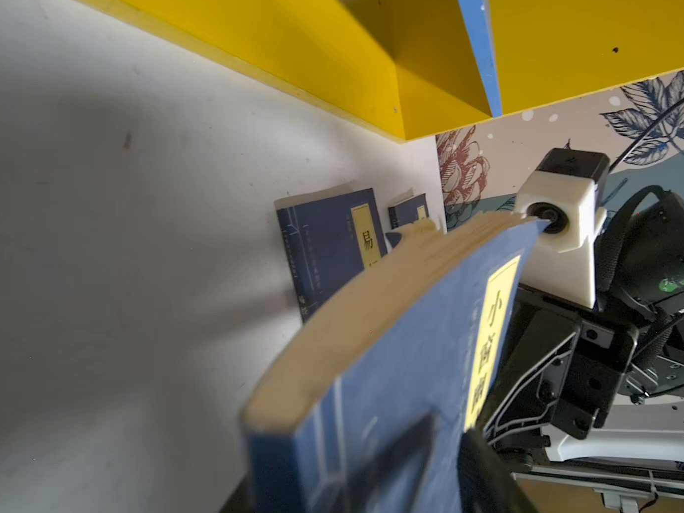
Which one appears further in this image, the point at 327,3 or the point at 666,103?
the point at 666,103

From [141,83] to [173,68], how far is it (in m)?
0.022

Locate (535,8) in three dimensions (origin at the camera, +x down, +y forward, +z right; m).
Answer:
(-0.281, 0.383, 0.236)

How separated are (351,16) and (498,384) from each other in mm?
358

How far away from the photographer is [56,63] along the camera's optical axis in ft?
0.433

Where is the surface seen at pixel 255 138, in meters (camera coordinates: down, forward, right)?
(-0.071, 0.220, -0.054)

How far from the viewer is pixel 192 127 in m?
0.179

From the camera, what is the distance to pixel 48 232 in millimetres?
125

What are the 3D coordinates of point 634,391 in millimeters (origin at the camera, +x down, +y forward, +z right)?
(106, 259, 245)

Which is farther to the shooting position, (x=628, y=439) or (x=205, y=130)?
(x=628, y=439)

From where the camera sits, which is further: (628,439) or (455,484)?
(628,439)

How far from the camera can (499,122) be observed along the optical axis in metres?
0.718

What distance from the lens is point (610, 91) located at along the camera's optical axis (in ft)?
1.994

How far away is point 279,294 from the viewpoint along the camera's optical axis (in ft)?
0.743

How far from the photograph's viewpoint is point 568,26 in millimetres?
370

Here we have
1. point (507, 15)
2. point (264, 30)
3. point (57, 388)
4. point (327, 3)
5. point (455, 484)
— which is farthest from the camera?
point (507, 15)

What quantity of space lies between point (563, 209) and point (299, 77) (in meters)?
0.198

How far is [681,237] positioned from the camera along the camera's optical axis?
193 mm

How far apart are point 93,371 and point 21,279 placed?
0.122ft

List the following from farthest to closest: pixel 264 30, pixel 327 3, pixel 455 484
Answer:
pixel 327 3 > pixel 264 30 > pixel 455 484

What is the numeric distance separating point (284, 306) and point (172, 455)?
0.097 meters

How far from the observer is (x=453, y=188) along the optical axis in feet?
2.578

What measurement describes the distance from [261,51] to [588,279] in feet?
0.784
